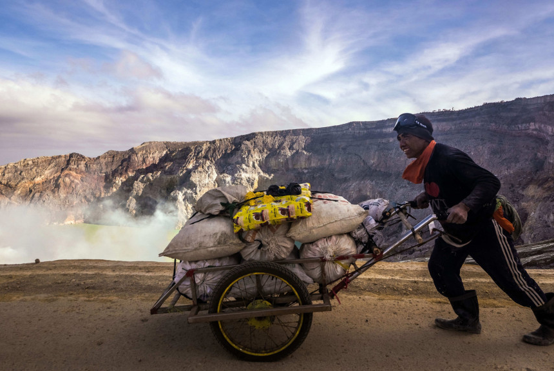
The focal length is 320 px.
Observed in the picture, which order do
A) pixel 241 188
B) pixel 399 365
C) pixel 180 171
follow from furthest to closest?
pixel 180 171, pixel 241 188, pixel 399 365

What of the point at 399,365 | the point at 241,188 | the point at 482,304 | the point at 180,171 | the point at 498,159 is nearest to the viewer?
the point at 399,365

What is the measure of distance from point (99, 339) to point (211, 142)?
37.7 meters

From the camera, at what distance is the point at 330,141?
3475cm

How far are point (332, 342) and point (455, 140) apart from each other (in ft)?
92.7

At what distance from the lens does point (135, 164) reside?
42.0 meters

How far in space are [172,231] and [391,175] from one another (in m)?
24.5

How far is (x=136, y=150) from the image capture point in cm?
4249

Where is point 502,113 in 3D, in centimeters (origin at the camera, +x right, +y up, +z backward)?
(1806, 579, -2577)

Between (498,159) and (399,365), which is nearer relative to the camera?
(399,365)

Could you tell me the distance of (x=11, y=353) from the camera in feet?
10.5

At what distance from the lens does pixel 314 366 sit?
2.80 m

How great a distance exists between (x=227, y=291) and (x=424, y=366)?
5.92 feet

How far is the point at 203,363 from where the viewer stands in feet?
9.47

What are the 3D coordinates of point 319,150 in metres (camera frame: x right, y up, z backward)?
(4.59, 3.86, -35.01)

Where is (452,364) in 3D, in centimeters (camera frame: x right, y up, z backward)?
(151, -154, -280)

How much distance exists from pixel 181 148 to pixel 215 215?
40646mm

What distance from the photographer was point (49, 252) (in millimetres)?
34996

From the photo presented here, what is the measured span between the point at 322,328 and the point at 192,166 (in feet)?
123

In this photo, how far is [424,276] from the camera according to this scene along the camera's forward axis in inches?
222

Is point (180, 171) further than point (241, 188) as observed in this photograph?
Yes

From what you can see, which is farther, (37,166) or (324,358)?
(37,166)

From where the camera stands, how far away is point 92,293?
16.8 feet
